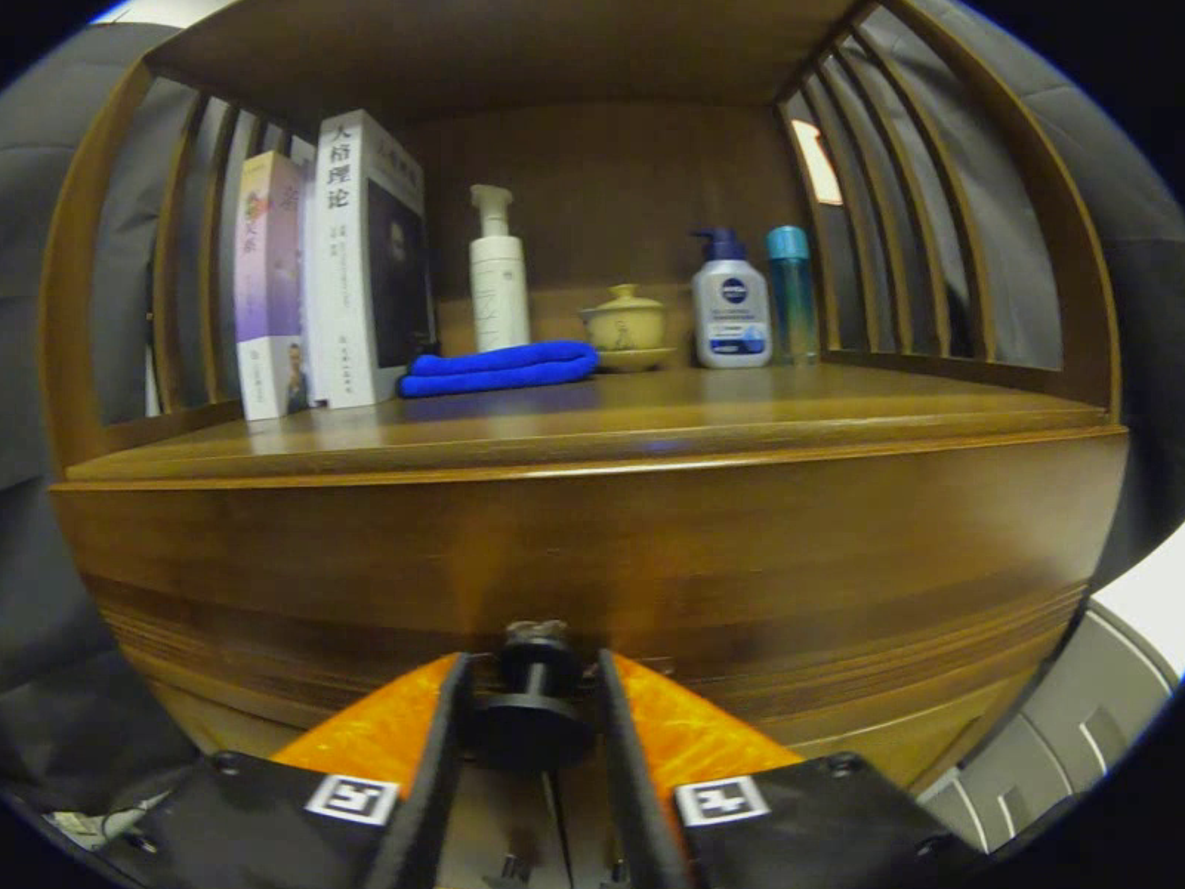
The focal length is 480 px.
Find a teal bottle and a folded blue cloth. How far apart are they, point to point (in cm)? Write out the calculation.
Teal bottle: pixel (789, 290), depth ≈ 34.5 cm
Folded blue cloth: pixel (497, 366), depth ≈ 31.8 cm
Difference across the image ≈ 25.4 cm
Depth difference = 34.5 - 31.8 = 2.7 cm
Distance = √(difference across the image² + depth difference²) = √(25.4² + 2.7²) = 25.5 cm
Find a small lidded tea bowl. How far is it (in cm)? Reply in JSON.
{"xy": [628, 326], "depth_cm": 36.3}
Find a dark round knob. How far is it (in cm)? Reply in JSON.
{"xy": [531, 713], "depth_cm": 11.2}
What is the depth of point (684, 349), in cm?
43.8
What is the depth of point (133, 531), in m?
0.16
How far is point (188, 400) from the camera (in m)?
0.28
